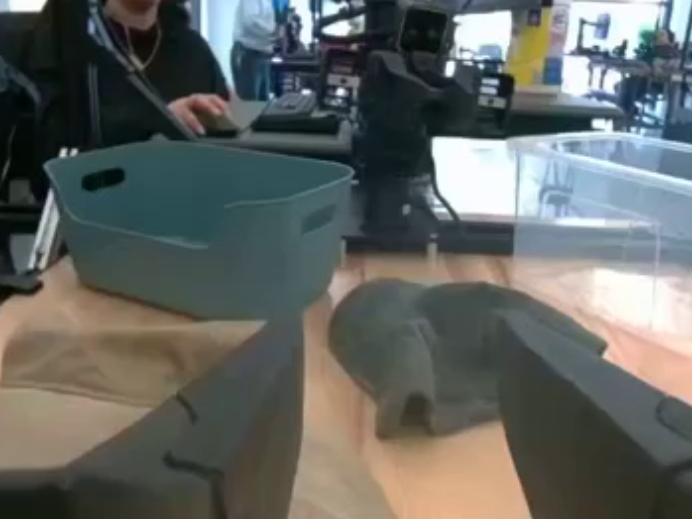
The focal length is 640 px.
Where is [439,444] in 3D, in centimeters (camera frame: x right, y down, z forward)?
(6.0, 11.9, 41.9)

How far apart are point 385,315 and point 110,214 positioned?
13.79 inches

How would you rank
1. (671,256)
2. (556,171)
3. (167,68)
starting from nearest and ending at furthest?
(671,256) < (556,171) < (167,68)

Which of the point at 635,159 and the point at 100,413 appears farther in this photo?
the point at 635,159

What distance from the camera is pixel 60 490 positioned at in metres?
0.035

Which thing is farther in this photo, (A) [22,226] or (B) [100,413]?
(A) [22,226]

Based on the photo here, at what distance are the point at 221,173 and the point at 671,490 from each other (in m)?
0.692

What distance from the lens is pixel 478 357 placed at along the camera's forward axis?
49.5 centimetres

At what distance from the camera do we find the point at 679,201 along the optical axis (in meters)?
0.506

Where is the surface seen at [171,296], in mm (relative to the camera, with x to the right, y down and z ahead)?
(-156, 32, 576)

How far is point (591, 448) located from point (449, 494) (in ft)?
1.066

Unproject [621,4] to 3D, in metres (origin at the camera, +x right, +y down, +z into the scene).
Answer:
(2.235, -2.068, 5.101)

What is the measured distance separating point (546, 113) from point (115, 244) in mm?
734

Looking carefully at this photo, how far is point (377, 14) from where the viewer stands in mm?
624

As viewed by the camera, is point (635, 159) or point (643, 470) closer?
point (643, 470)

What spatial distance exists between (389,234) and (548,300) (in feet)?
0.660

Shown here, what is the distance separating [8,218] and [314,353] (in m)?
0.486

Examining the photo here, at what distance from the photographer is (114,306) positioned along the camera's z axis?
59.9cm

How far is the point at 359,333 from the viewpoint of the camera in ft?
1.689

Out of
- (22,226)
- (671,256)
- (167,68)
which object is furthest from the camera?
(167,68)

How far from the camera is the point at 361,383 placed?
1.591ft

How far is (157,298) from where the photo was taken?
588mm

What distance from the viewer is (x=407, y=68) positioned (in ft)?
1.956
